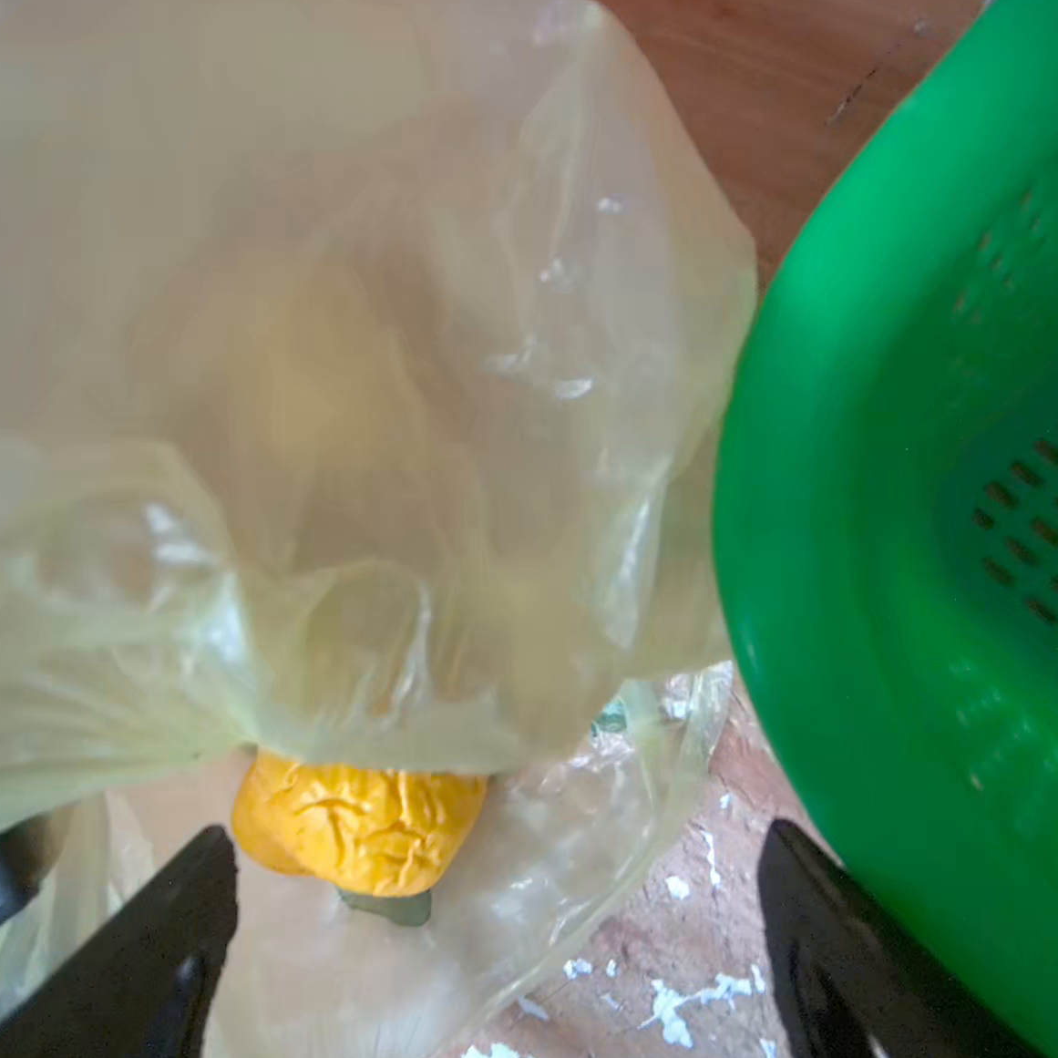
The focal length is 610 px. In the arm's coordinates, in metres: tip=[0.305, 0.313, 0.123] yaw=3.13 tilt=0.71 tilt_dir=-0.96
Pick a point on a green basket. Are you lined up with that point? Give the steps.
Green basket: pixel (1056, 508)
Going straight down, the gripper lands at: (656, 716)
Offset right in the image ≈ 0.096 m
Offset up in the image ≈ 0.056 m
Image right, in the arm's axes = (cos(yaw), sin(yaw)) = (cos(3.13), sin(3.13)) = (-1.000, 0.012)
Image up, in the arm's axes = (-sin(yaw), cos(yaw)) = (-0.012, -1.000)
Move = offset right · image right + offset up · image up = 0.096 · (-1.000, 0.012) + 0.056 · (-0.012, -1.000) = (-0.097, -0.055) m
Goal = tip + move = (0.305, 0.313) + (-0.097, -0.055) = (0.208, 0.258) m
Length of the move = √((-0.097)² + (-0.055)²) = 0.112 m
Lined up (within 0.02 m)? 0.112 ≥ 0.02, so no
